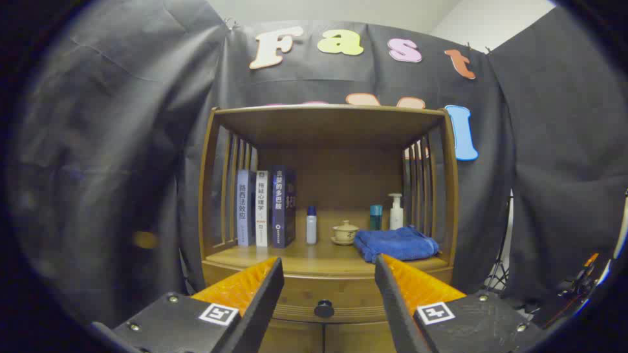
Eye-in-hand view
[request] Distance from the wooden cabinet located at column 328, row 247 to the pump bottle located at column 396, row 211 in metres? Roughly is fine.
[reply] Approx. 0.25 metres
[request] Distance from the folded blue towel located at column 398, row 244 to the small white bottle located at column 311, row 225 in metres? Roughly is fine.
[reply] Approx. 0.29 metres
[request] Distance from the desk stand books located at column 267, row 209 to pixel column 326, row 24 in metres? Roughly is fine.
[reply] Approx. 1.18 metres
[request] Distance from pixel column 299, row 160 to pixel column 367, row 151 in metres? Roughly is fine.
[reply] Approx. 0.25 metres
